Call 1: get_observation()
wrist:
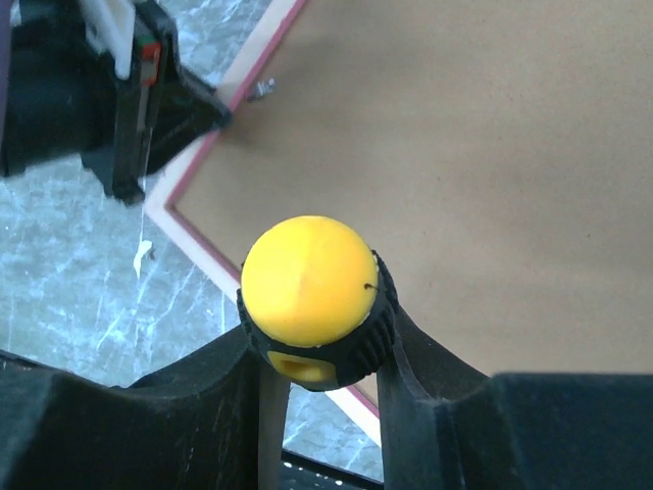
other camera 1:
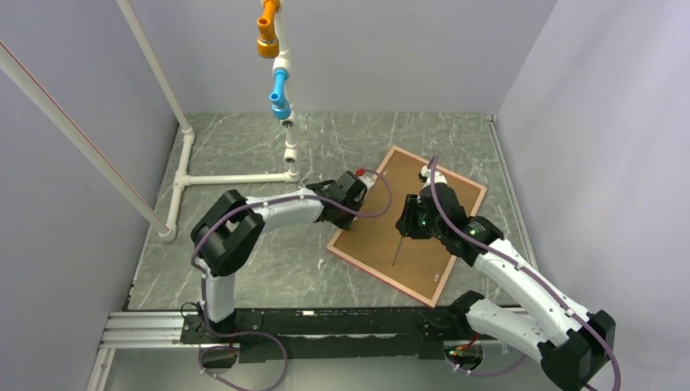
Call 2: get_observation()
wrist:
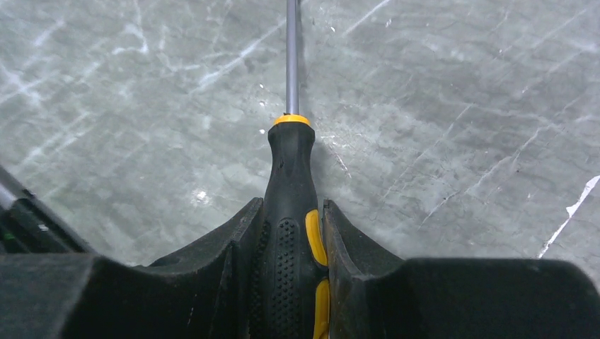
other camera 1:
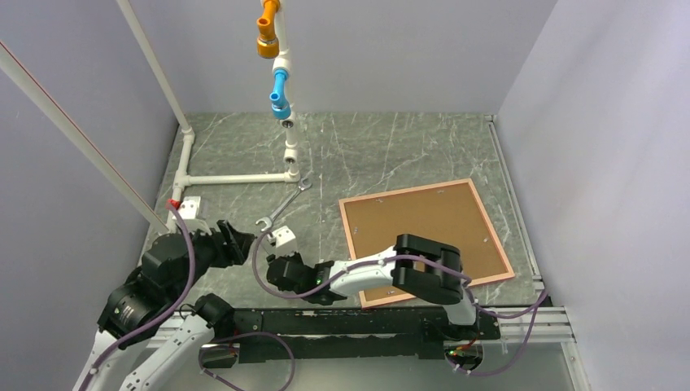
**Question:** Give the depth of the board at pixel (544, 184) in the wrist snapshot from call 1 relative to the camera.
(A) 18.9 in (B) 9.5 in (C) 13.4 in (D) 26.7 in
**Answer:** (B)

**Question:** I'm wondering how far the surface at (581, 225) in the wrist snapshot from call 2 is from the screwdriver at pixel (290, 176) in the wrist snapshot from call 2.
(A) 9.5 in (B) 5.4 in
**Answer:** (B)

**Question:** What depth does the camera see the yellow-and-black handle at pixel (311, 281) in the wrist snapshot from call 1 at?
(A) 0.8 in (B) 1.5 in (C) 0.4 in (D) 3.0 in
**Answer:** (D)

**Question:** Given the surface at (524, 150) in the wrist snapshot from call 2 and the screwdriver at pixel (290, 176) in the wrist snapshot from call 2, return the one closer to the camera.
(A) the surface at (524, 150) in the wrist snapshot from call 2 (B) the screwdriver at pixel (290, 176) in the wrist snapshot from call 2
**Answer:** (B)

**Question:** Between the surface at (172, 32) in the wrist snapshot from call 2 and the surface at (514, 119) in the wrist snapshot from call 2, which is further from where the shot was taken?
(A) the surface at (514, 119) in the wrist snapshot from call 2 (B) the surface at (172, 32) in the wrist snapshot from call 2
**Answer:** (B)

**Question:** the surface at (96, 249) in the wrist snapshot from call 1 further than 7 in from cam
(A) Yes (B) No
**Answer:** (A)

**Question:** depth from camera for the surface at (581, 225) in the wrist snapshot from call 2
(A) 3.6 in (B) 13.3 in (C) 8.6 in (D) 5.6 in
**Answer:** (D)

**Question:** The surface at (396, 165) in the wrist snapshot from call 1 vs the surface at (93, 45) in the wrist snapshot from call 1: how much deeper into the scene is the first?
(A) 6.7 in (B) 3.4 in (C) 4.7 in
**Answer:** (B)

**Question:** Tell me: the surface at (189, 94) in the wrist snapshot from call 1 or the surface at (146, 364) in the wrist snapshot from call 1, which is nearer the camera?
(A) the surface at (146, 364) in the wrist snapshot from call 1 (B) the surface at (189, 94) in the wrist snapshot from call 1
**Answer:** (B)

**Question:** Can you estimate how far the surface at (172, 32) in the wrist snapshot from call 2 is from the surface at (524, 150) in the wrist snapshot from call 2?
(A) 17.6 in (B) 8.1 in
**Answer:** (B)

